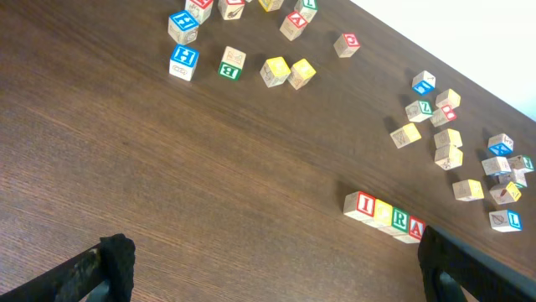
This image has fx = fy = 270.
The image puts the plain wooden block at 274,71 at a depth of 39.7 centimeters.
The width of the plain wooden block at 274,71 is 4.1 centimeters.
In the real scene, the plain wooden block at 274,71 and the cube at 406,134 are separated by 25.1 centimeters, point to point.
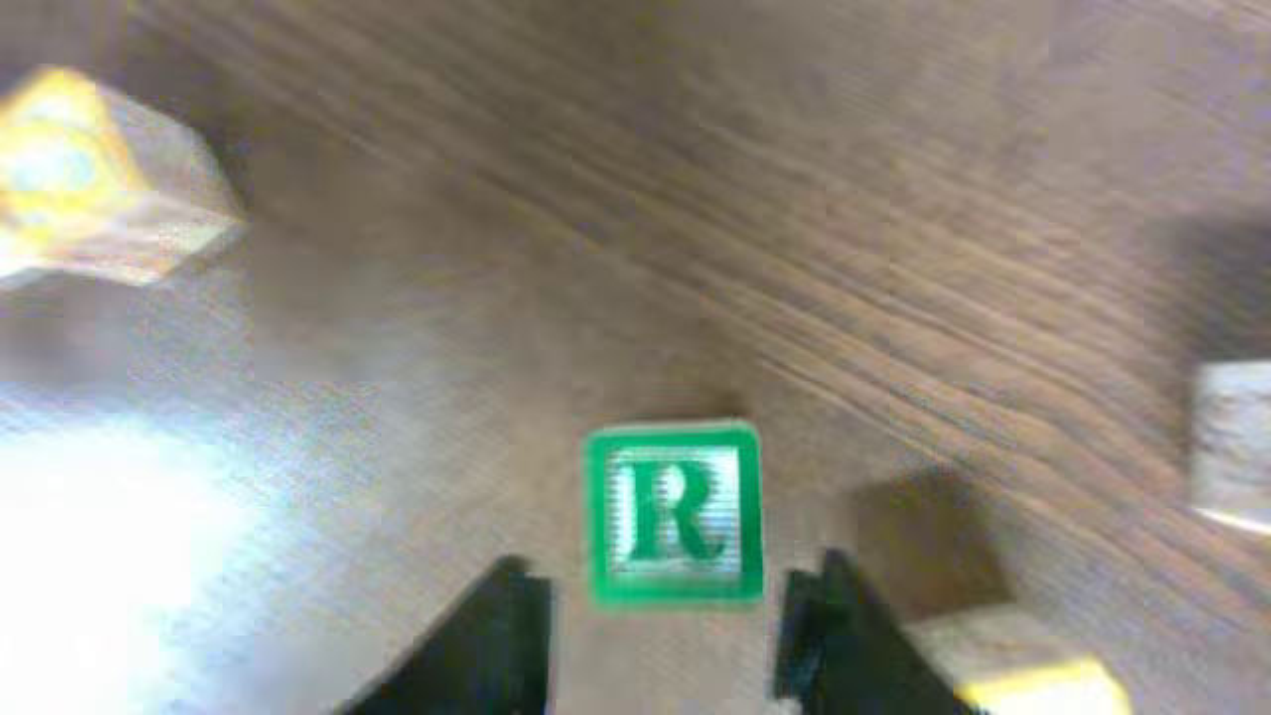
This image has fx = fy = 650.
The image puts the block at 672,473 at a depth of 11.2 centimeters.
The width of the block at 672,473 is 3.0 centimeters.
